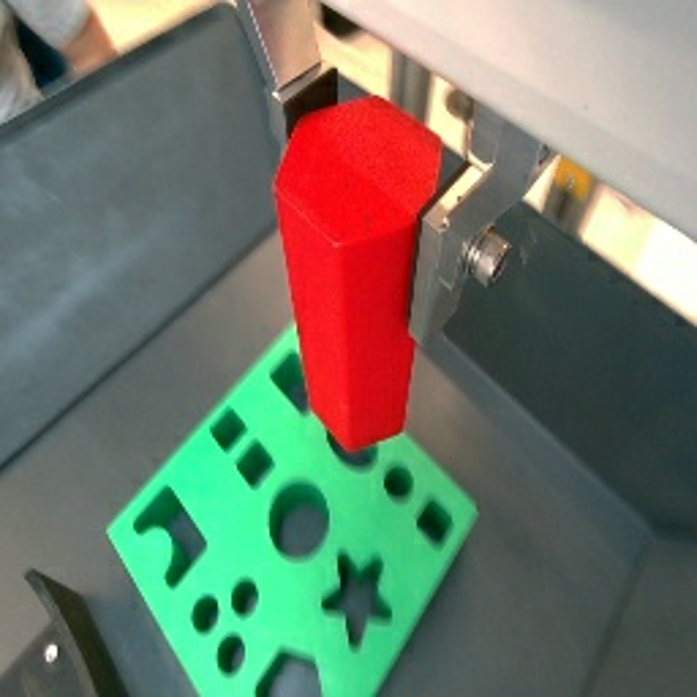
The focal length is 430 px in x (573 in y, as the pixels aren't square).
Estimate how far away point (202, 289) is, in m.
0.54
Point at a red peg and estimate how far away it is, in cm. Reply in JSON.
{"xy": [355, 181], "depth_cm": 12.5}
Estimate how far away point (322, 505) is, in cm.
39.5
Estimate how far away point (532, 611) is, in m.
0.38
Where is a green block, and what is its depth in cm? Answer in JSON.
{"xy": [251, 548], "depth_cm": 35.6}
